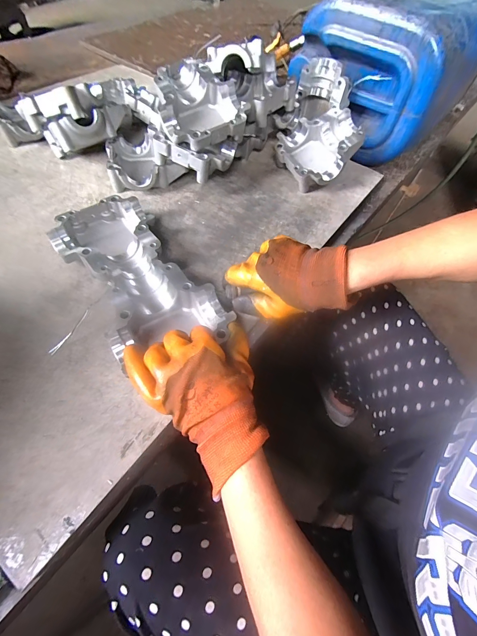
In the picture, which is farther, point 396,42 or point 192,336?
point 396,42

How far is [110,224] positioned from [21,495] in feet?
1.18

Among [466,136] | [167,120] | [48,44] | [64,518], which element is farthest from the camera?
[466,136]

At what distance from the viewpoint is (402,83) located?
518mm

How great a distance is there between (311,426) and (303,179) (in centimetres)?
58.7

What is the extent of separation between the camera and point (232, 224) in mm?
498

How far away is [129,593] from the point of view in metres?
0.26

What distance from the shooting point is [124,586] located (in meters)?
0.26

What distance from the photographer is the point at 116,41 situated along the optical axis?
0.89m

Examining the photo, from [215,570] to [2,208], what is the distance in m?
0.59

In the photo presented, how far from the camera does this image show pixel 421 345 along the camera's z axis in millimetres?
416

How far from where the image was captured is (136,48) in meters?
0.88

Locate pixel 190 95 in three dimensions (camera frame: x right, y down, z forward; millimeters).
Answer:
(-79, -367, 489)

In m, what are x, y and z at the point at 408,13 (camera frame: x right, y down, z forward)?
(0.270, -0.483, 0.469)

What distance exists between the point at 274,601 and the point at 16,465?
261 millimetres

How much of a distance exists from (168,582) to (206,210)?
0.49m

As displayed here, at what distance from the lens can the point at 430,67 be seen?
1.590 ft

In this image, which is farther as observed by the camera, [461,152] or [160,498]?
[461,152]

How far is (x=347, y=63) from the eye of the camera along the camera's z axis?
561mm

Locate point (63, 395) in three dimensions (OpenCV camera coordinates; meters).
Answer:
(-0.193, 0.086, 0.326)

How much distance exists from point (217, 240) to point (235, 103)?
9.22 inches

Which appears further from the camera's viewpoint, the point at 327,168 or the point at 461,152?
the point at 461,152

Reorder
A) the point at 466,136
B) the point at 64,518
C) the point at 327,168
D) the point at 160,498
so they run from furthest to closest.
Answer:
the point at 466,136 → the point at 327,168 → the point at 160,498 → the point at 64,518
